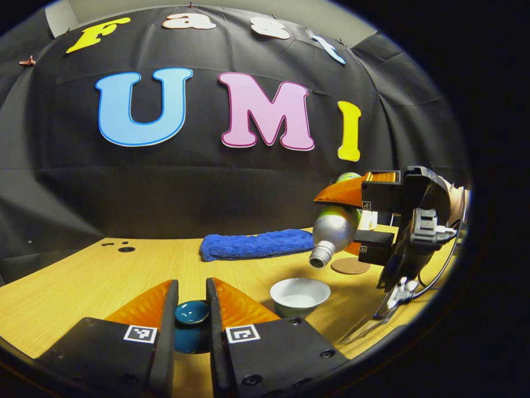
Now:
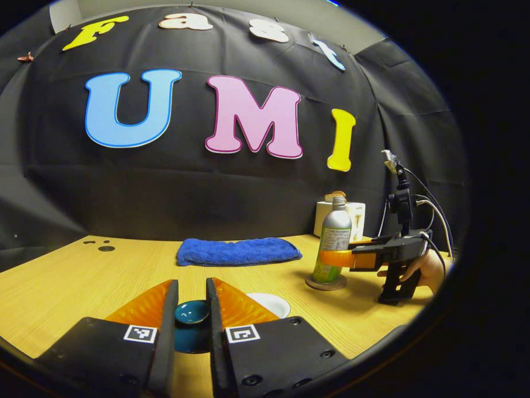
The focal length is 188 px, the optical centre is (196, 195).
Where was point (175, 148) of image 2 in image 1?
[192, 144]
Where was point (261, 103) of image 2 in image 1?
[271, 97]
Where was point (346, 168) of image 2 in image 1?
[356, 158]
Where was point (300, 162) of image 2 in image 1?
[313, 154]
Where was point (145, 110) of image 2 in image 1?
[160, 107]
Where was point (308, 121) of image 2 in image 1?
[317, 114]
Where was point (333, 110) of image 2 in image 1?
[339, 102]
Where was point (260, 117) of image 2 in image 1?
[271, 111]
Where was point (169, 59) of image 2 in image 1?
[178, 58]
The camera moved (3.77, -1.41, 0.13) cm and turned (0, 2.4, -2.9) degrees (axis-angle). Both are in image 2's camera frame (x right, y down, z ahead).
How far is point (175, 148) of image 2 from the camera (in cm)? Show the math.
Same point in image 1: (192, 144)
Lens distortion: too large to triangulate
Depth by eye: about 56.9 cm
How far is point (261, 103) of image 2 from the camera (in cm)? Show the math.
Same point in image 1: (271, 97)
Lens distortion: too large to triangulate
Depth by eye: about 55.9 cm
